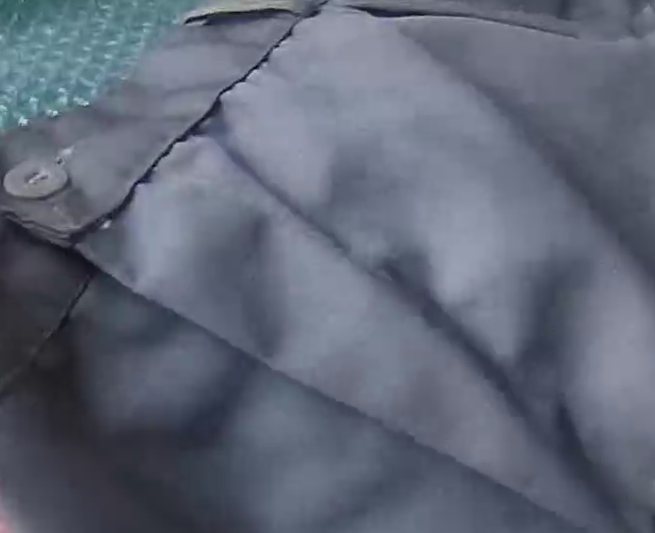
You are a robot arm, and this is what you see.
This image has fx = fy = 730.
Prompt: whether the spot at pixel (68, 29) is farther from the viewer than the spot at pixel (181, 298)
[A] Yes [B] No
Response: A

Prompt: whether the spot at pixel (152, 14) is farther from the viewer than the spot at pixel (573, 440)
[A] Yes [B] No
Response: A

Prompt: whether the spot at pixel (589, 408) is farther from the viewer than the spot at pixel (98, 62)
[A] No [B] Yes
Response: A

